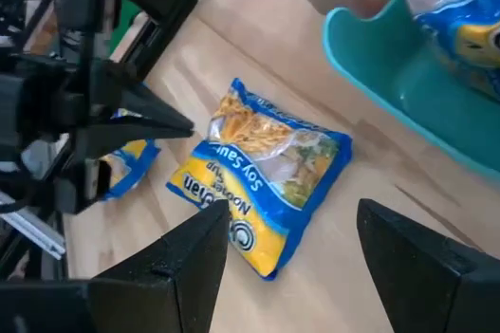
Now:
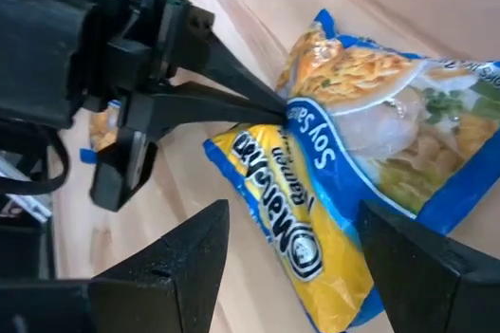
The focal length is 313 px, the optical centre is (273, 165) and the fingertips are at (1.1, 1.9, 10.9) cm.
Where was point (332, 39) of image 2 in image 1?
[246, 105]
